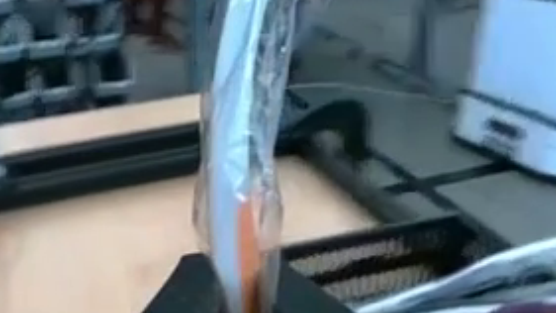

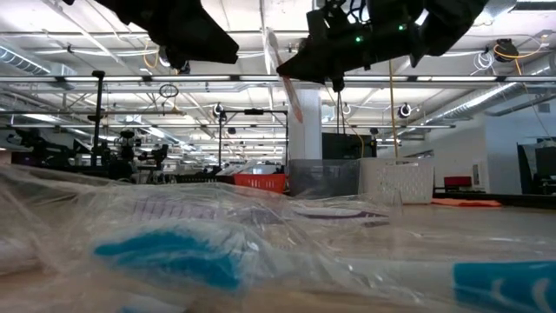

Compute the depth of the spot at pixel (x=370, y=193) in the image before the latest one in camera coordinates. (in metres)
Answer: approx. 0.56 metres
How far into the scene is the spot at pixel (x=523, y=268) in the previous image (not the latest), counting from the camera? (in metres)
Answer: approx. 0.39 metres
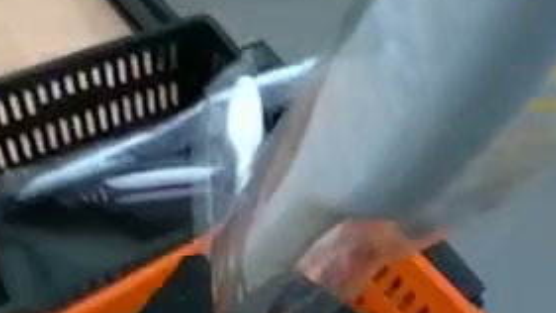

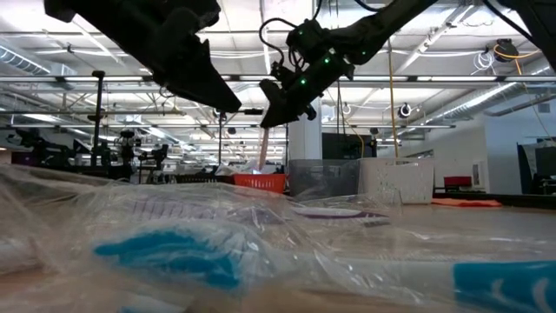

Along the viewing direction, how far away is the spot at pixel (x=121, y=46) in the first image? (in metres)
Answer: approx. 2.17 metres
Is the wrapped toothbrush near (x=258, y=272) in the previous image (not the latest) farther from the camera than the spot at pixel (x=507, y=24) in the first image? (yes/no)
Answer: no
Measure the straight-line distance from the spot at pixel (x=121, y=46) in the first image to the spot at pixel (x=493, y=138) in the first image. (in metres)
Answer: approx. 1.43 metres
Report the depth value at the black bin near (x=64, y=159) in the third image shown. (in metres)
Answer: approx. 0.28 metres
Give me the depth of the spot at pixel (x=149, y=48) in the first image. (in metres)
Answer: approx. 3.20 metres
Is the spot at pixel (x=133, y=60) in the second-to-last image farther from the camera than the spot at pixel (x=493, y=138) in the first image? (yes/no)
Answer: no
